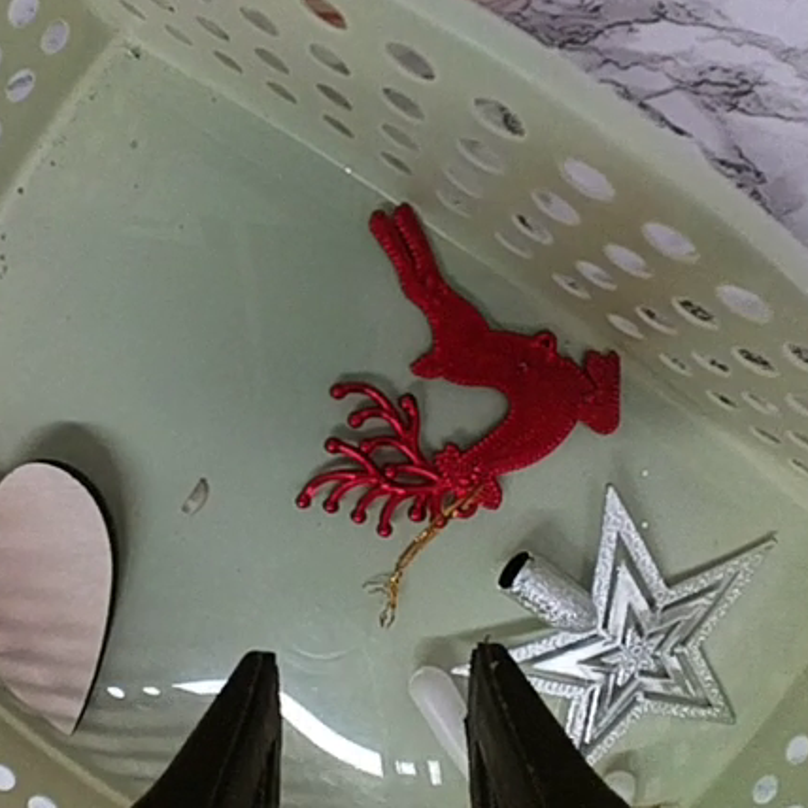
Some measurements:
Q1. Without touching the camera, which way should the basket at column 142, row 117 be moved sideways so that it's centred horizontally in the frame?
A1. Right

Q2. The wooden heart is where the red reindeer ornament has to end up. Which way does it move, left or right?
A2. Left

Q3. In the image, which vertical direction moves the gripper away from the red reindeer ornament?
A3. Down

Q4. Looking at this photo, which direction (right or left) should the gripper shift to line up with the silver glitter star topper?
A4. Right

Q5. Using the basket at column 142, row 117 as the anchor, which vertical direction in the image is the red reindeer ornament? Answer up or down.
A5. Down

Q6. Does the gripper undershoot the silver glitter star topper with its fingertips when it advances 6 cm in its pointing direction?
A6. No

